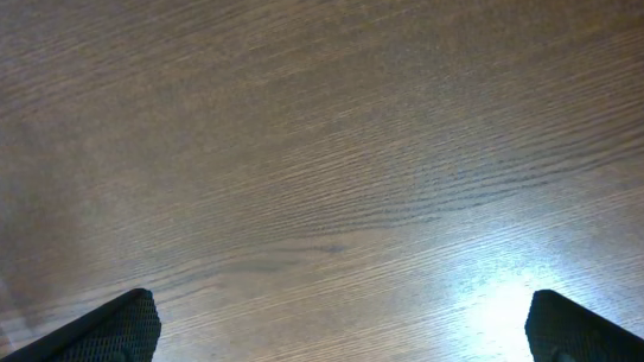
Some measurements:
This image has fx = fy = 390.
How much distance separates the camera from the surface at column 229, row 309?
31.2 cm

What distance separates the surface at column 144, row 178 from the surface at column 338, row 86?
16.1 cm

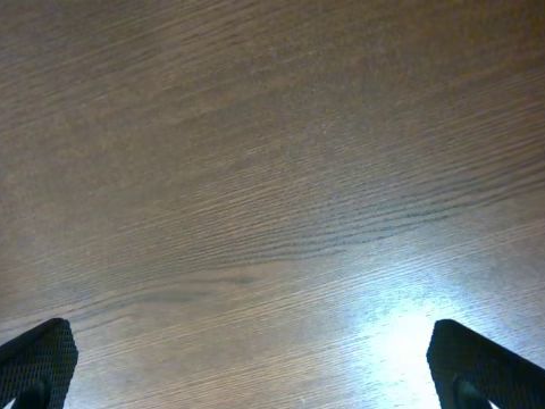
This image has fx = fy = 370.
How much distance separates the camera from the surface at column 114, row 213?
27.8 cm

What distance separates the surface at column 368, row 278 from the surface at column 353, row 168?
8.8 cm

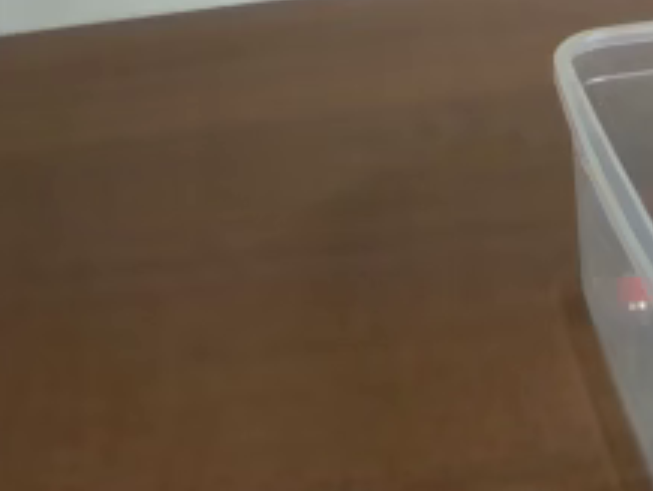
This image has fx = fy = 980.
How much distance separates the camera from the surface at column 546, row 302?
36.1 cm

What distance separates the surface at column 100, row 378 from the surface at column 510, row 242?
16.5 cm

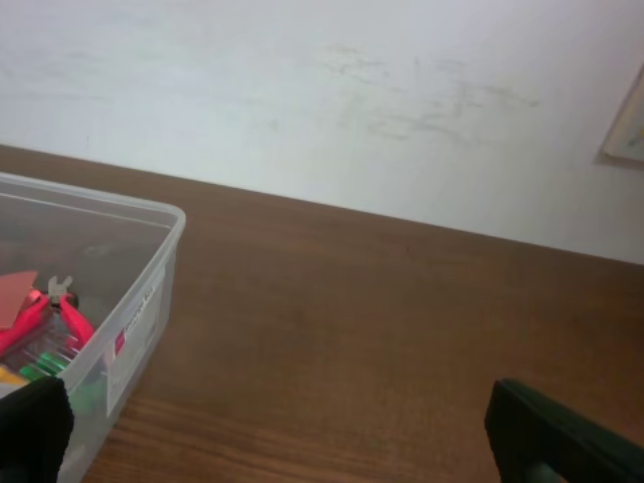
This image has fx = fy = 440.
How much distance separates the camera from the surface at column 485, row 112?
58.3 cm

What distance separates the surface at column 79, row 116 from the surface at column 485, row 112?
55.4 cm

